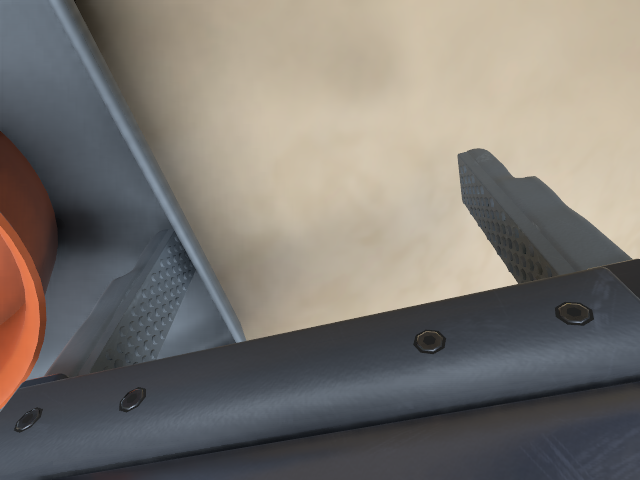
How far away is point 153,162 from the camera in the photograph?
0.135 metres

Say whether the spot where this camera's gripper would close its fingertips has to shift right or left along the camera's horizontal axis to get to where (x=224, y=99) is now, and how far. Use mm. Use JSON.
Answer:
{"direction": "left", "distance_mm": 35}

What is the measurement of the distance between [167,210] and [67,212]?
44mm

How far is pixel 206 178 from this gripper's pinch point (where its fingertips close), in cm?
4.8

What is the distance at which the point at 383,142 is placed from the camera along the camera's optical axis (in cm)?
18.5

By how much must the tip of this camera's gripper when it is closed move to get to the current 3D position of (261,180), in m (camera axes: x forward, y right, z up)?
(0.015, -0.024, 0.015)

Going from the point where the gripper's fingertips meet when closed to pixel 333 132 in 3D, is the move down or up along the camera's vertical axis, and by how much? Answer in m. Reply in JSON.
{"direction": "up", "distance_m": 0.037}

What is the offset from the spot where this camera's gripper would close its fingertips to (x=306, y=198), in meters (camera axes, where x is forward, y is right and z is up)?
(0.028, -0.005, 0.009)

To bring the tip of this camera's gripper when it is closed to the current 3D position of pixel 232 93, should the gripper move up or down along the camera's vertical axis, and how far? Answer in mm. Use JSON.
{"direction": "up", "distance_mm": 45}

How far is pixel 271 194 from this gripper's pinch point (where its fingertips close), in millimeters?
30

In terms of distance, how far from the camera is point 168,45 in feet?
0.442

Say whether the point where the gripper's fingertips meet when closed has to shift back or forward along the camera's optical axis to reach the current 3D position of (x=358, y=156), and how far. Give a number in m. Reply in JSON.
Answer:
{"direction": "forward", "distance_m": 0.028}

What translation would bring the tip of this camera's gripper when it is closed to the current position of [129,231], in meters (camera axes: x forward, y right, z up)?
(0.001, -0.074, -0.007)

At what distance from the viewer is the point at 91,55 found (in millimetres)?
104

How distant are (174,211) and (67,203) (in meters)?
0.044

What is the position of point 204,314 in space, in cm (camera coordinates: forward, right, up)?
(18.9, -5.5, -3.5)

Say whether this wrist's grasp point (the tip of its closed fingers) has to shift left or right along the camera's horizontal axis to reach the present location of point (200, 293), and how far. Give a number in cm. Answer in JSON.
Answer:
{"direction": "left", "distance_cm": 5.4}

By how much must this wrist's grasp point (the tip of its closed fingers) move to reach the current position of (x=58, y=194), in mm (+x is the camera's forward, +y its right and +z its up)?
(-15, -92, 6)

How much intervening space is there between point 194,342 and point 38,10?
14.3 cm

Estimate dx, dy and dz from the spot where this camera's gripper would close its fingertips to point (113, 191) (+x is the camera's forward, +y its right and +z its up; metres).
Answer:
(-0.008, -0.075, 0.008)
